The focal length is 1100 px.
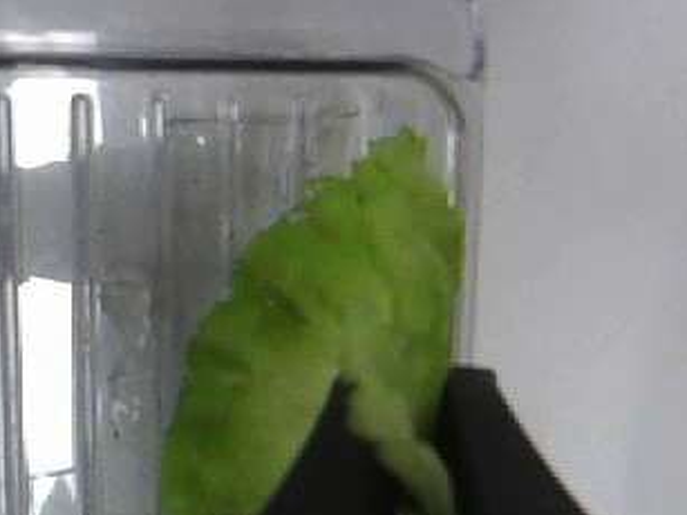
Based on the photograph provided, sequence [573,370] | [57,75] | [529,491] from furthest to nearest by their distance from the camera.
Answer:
[573,370]
[57,75]
[529,491]

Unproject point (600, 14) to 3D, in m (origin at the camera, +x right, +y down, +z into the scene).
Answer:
(0.042, -0.040, 0.176)

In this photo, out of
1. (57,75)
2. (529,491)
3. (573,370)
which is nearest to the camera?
(529,491)

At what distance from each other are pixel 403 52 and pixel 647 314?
0.063 meters

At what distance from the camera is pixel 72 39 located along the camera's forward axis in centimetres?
16.7

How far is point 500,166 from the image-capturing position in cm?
18.0

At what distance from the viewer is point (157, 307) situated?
179 millimetres

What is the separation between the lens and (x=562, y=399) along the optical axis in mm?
192

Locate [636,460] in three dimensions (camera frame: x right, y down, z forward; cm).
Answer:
(5.2, 3.6, 19.7)

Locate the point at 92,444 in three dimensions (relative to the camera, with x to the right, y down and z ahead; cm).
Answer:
(-4.0, 2.9, 18.3)

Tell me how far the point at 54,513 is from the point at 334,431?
97mm

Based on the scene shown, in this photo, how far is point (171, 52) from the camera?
0.169 m

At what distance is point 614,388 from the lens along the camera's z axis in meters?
0.193

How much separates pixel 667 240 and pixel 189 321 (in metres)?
0.082

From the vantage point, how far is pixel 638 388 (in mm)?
193

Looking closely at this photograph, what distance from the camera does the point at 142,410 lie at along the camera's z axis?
0.599 feet

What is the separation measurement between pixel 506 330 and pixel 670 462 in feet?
0.131

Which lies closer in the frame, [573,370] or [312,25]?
[312,25]

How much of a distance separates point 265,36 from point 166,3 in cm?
1.6

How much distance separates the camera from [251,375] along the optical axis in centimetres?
16.4

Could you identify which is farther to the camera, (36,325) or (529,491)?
(36,325)

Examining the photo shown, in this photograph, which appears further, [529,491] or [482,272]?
[482,272]
